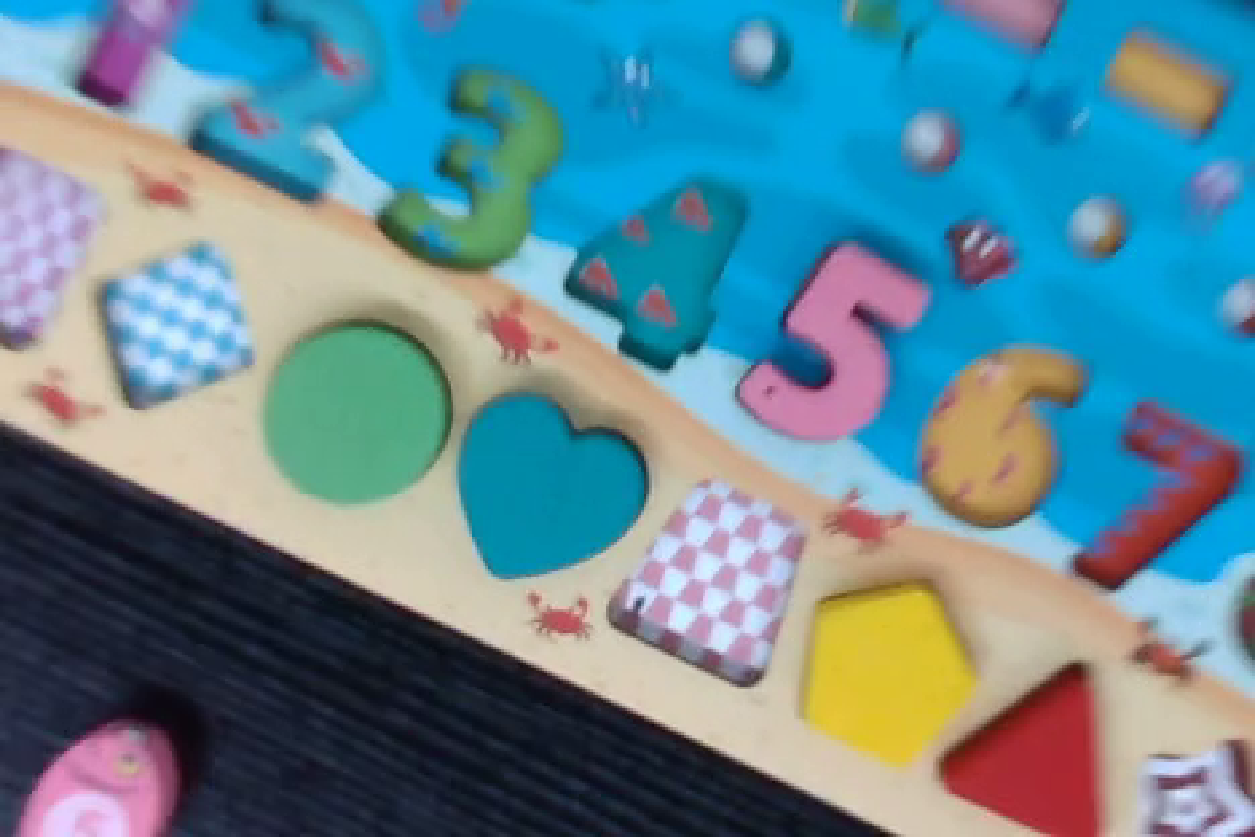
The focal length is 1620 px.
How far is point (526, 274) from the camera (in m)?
0.323
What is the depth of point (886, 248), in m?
0.331
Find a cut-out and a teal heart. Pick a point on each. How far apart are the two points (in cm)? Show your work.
Cut-out: pixel (891, 674), depth ≈ 33.1 cm
Teal heart: pixel (551, 494), depth ≈ 31.8 cm
Difference in the image plane ≈ 7.8 cm
Depth difference = 33.1 − 31.8 = 1.3 cm
Straight-line distance = √(difference in the image plane² + depth difference²) = √(7.8² + 1.3²) = 7.9 cm
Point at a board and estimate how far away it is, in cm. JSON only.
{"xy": [599, 191], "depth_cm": 32.4}
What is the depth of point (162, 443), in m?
0.313
